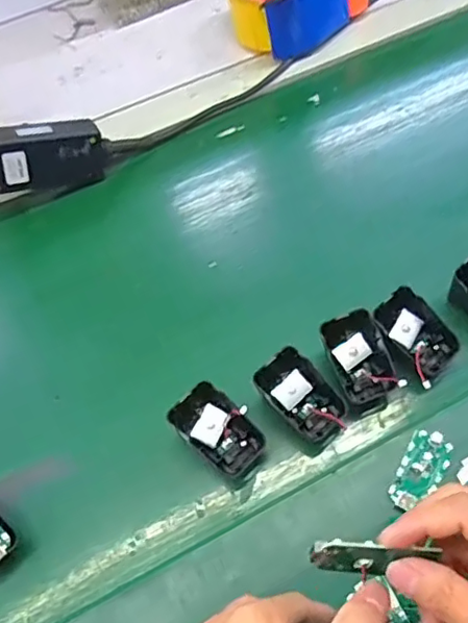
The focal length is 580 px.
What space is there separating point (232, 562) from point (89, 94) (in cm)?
53.3

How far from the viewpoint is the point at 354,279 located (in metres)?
0.55

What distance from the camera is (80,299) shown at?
57.2cm

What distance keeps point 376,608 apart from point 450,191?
16.42 inches

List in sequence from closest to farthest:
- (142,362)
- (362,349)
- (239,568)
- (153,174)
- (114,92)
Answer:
1. (239,568)
2. (362,349)
3. (142,362)
4. (153,174)
5. (114,92)

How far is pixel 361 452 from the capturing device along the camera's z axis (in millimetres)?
432

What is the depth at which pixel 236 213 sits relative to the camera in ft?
1.93

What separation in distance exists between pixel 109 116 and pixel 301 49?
0.23 metres

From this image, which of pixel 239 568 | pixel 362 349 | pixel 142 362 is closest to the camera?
pixel 239 568

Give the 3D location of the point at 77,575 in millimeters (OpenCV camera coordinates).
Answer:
(-111, 187, 407)

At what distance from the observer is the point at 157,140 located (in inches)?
25.45

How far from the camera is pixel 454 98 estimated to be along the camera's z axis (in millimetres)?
632

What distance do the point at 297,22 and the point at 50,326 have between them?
0.43 m

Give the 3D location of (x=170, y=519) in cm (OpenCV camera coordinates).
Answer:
(-4.7, 15.3, 42.1)

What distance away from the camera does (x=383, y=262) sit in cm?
54.1

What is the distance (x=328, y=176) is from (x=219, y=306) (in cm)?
16.8

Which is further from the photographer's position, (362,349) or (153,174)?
(153,174)

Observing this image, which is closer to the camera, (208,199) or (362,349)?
(362,349)

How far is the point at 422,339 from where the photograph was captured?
46.3 cm

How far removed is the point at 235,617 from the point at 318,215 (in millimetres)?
395

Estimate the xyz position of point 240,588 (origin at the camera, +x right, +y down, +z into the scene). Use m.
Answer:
(0.004, 0.187, 0.380)

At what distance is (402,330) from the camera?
0.47m

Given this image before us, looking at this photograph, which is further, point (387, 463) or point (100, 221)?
point (100, 221)
